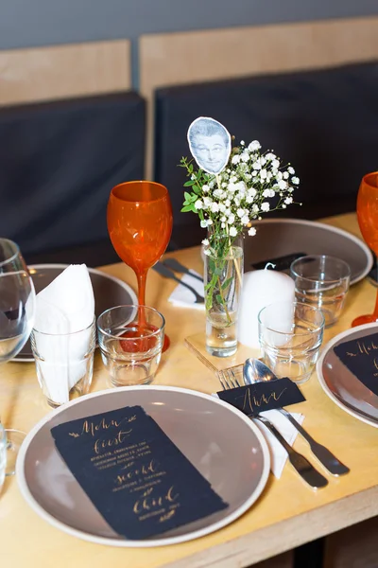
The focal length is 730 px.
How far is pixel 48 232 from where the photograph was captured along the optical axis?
228cm

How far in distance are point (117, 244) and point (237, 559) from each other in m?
0.54

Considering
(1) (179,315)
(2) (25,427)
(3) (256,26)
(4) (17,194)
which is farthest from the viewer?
(3) (256,26)

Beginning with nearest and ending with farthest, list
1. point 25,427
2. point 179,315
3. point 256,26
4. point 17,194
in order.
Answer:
point 25,427, point 179,315, point 17,194, point 256,26

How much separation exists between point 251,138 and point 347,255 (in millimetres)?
955

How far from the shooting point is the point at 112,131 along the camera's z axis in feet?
7.23

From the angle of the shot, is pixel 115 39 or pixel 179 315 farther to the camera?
pixel 115 39

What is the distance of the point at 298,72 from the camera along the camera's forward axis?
2.46 metres

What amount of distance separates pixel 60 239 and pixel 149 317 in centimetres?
119

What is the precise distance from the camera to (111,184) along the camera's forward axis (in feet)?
7.48

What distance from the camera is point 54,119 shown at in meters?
2.11

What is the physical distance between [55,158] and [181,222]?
1.58 feet

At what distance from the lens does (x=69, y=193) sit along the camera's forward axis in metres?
2.24

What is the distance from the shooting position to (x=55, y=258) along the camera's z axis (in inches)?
87.1

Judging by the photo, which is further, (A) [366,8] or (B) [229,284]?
(A) [366,8]

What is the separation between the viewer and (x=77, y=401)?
1018 millimetres

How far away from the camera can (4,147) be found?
2070 mm

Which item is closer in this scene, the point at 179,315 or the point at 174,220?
the point at 179,315

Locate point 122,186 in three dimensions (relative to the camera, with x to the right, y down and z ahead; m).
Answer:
(-0.11, -0.16, 1.20)

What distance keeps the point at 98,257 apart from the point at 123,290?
0.87m

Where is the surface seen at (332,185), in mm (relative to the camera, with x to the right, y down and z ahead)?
(512, -353, 2625)

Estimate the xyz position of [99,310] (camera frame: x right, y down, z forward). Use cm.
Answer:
(-16, 5, 132)

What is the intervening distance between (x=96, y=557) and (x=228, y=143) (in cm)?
59
